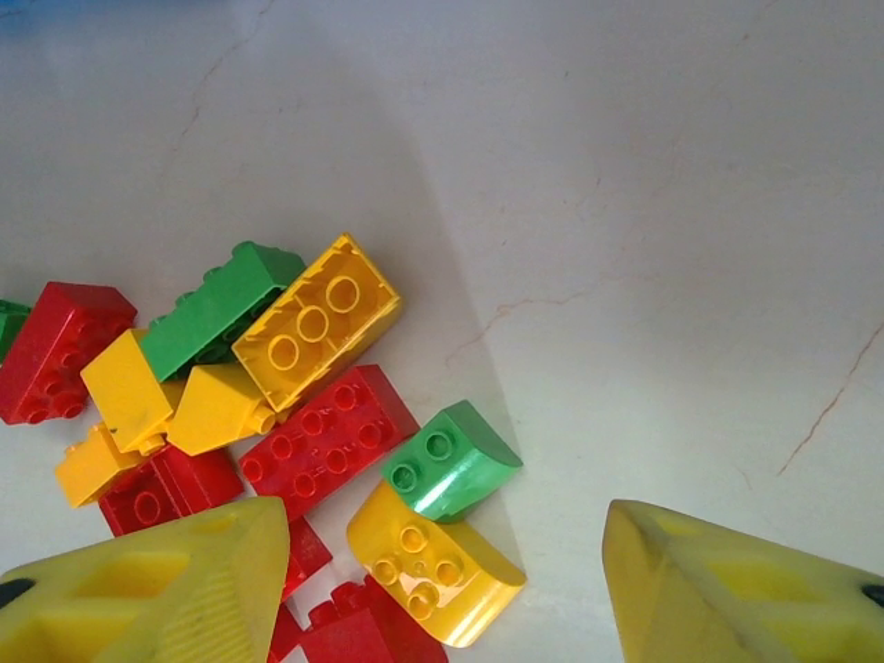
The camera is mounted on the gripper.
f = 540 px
Query: Tool tip moves 0.2m along its heading. Still short of the green curved lego at (449, 457) afterwards? True or false?
Result: false
Query: Going 0.03m along the direction the fingers point: short of the yellow curved lego at (434, 560) still? True or false?
Result: true
Query: Is the robot's tool lined up with the yellow curved lego at (434, 560), allowing 0.04m of error? True or false?
Result: false
